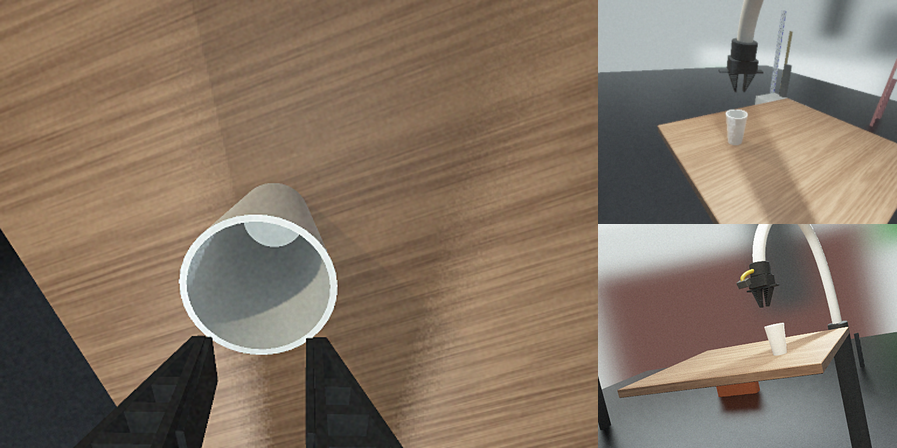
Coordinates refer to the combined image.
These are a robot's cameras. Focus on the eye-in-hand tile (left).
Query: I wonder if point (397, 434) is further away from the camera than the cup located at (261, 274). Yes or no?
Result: yes
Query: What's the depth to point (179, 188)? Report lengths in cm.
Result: 25.3cm
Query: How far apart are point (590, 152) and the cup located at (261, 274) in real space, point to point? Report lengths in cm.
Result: 22.8cm
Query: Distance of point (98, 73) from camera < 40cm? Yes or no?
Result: yes
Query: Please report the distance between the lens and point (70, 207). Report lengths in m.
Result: 0.258m
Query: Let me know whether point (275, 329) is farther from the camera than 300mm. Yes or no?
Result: no
